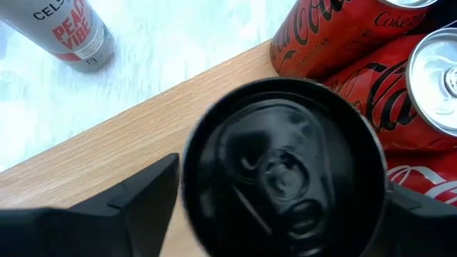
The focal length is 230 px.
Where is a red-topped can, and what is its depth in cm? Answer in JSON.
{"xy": [397, 85], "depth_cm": 11.2}
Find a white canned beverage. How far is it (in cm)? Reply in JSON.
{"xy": [61, 23], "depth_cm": 16.9}
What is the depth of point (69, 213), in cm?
3.9
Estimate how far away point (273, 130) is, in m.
0.08
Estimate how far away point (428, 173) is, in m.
0.12
